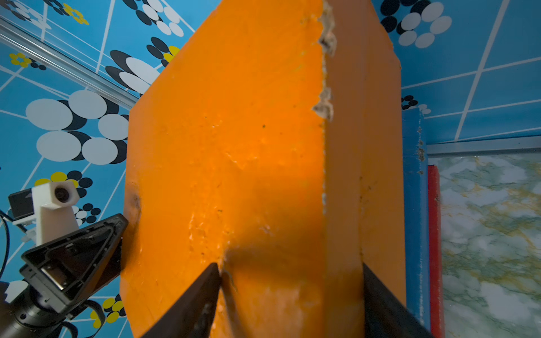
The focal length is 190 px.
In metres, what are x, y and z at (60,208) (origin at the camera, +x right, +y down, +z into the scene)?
(-0.282, 0.051, 0.241)

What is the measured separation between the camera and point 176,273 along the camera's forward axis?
0.416 feet

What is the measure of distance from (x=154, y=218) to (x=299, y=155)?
0.533 feet

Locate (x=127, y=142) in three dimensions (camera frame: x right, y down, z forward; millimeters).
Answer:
(-505, -69, 618)

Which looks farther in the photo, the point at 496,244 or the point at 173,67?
the point at 496,244

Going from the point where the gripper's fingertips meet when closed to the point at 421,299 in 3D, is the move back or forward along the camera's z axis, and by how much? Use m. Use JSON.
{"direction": "forward", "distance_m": 0.062}

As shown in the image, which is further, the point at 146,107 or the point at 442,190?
the point at 442,190

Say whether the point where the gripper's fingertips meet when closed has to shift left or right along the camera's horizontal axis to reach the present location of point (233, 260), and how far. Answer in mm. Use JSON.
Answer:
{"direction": "left", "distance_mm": 22}

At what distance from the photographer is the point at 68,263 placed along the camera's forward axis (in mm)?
195

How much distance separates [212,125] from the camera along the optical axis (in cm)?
10.5

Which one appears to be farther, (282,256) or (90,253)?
(90,253)

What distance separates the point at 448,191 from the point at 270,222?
0.427 m

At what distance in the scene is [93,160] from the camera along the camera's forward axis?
0.564 meters

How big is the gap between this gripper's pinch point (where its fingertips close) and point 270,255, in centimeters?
3.2

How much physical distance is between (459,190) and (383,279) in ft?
1.213

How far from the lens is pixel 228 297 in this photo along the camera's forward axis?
0.084 meters

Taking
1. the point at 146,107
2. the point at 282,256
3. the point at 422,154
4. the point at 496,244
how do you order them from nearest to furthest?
1. the point at 282,256
2. the point at 422,154
3. the point at 146,107
4. the point at 496,244

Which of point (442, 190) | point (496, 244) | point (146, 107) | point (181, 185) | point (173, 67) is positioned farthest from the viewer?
point (442, 190)

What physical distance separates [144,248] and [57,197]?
173 mm

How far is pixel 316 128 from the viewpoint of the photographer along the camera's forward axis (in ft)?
0.199

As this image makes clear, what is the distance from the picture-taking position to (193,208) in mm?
115

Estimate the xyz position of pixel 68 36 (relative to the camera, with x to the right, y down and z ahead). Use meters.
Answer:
(-0.487, -0.275, 0.432)

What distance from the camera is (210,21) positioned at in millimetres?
116

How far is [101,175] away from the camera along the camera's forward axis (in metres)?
0.575

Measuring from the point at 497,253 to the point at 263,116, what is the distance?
0.426 m

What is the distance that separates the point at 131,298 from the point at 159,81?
0.706ft

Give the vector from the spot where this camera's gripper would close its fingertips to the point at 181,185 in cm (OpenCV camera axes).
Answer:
(-6.9, -3.8, 3.4)
